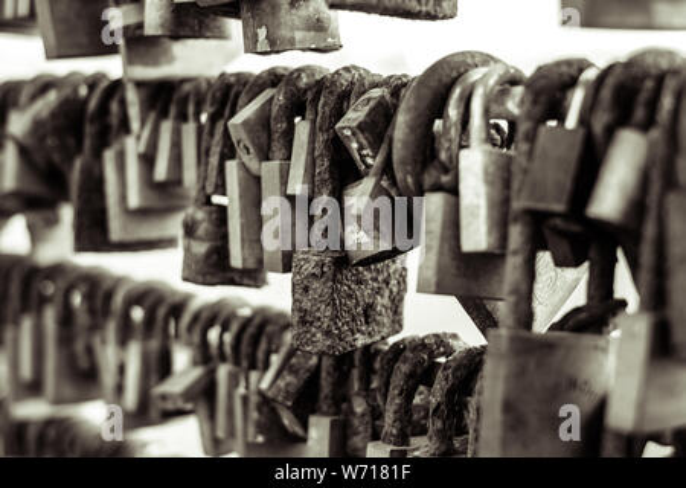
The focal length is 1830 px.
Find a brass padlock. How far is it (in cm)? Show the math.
Pixel: (485, 173)
Edges: (480, 252), (493, 67)
Span in pixels = √((493 − 480)² + (252 − 67)²) = 185 px
Physical span ≈ 6.2 cm
Distance from the camera = focal length × physical span ÷ span in pixels = 1830 × 6.2 ÷ 185 = 61.3 cm
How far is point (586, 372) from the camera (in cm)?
59.7
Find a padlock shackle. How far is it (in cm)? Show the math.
Pixel: (456, 118)
Edges: (451, 189), (470, 70)
Span in pixels = √((470 − 451)² + (189 − 70)²) = 121 px
Physical span ≈ 4.2 cm
Distance from the camera = focal length × physical span ÷ span in pixels = 1830 × 4.2 ÷ 121 = 63.5 cm
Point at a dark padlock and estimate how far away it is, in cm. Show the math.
Pixel: (447, 217)
Edges: (453, 86), (462, 299)
Span in pixels = √((462 − 453)² + (299 − 86)²) = 213 px
Physical span ≈ 7.4 cm
Distance from the camera = focal length × physical span ÷ span in pixels = 1830 × 7.4 ÷ 213 = 63.6 cm
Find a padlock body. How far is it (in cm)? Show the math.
Pixel: (543, 394)
Edges: (480, 456), (599, 336)
Span in pixels = √((599 − 480)² + (456 − 336)²) = 169 px
Physical span ≈ 5.5 cm
Distance from the camera = focal length × physical span ÷ span in pixels = 1830 × 5.5 ÷ 169 = 59.6 cm
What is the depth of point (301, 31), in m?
0.68
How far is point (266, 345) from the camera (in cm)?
81.8
